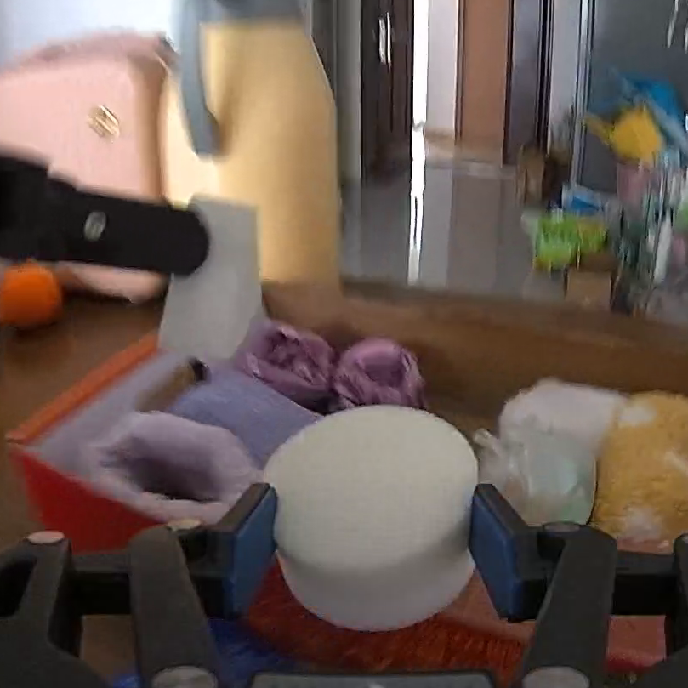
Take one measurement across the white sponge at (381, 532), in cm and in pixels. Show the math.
Physical span ≈ 4.8 cm
Edges: (359, 408), (398, 627)
Span in pixels = √((398 − 359)² + (627 − 408)²) = 222 px
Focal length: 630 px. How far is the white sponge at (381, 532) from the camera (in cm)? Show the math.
Distance = focal length × physical span / span in pixels = 630 × 4.8 / 222 = 13.6 cm
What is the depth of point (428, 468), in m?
0.128
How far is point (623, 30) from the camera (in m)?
2.426
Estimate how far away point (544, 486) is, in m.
0.277
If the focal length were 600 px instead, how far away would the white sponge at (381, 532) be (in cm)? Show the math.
Distance = focal length × physical span / span in pixels = 600 × 4.8 / 222 = 13.0 cm
